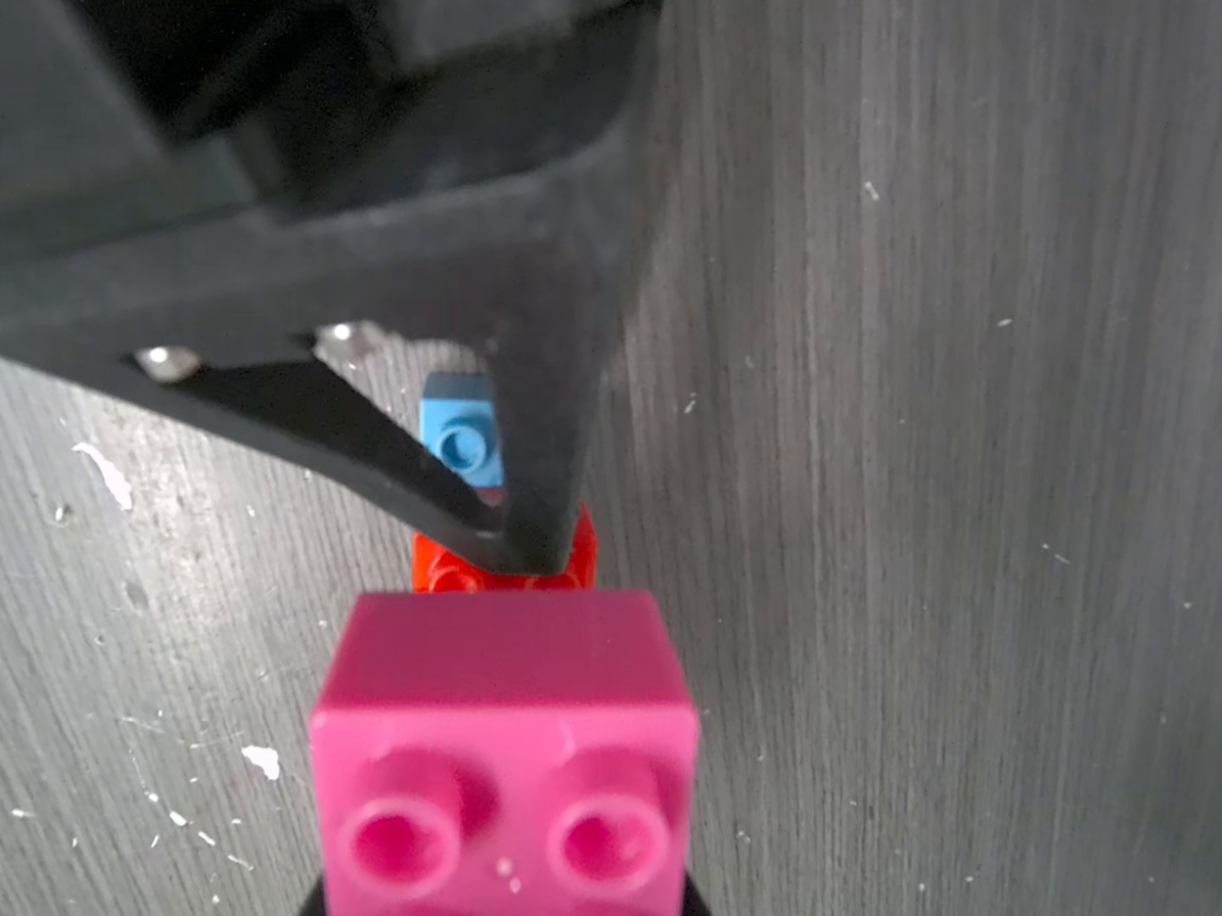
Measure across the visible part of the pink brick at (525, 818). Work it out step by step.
Physical size ≈ 3.1 cm
Opposite edges: (319, 822), (687, 816)
Size in pixels = √((687 - 319)² + (822 - 816)²) = 368 px
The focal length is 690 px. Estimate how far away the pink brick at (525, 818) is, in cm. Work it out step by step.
Depth = focal length · physical size / size in pixels = 690 · 3.1 / 368 = 5.8 cm
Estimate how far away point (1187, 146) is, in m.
0.139
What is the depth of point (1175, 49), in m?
0.134
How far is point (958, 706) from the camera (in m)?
0.176
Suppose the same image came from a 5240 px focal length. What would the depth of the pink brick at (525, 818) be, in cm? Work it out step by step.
Depth = focal length · physical size / size in pixels = 5240 · 3.1 / 368 = 44.1 cm
